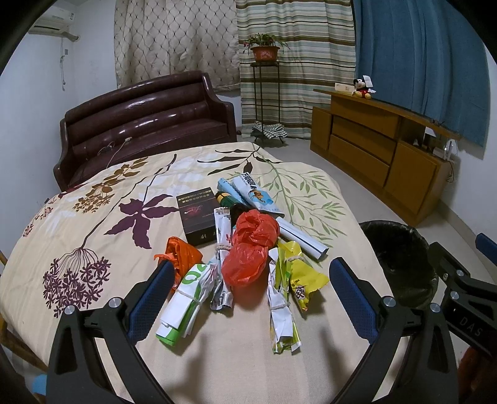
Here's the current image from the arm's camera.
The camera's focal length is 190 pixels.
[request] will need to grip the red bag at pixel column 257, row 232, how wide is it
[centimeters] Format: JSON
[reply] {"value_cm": 3.5}
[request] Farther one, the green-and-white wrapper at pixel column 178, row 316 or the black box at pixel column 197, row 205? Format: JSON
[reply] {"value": "black box"}
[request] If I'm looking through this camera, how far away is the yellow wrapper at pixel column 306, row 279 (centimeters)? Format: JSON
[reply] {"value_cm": 15.4}
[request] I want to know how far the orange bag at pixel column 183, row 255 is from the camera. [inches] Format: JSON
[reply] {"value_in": 6.9}
